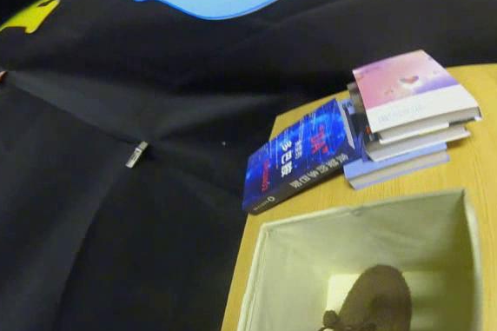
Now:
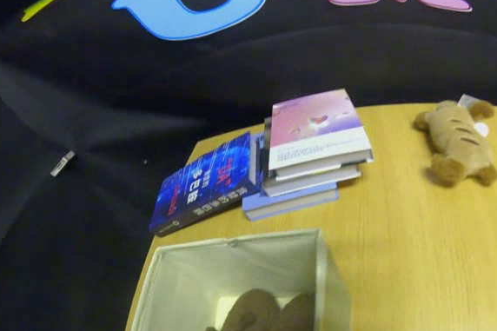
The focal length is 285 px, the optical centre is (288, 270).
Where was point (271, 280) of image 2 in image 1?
[394, 253]
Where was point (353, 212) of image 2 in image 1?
[468, 174]
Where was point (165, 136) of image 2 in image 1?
[240, 115]
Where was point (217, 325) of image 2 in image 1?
[335, 308]
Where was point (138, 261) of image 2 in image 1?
[233, 243]
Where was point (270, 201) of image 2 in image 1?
[376, 166]
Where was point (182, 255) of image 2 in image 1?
[291, 231]
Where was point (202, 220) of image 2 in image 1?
[300, 193]
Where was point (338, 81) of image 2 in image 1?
[411, 42]
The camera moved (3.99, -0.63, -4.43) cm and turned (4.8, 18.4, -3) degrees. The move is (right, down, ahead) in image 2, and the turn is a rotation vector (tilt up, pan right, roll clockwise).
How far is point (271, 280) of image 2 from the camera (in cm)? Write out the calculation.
Same point in image 1: (394, 253)
Lens distortion: too large to triangulate
Depth by eye ≈ 35.9 cm
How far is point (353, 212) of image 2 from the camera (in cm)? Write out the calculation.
Same point in image 1: (468, 174)
Lens distortion: too large to triangulate
Depth by eye ≈ 44.6 cm
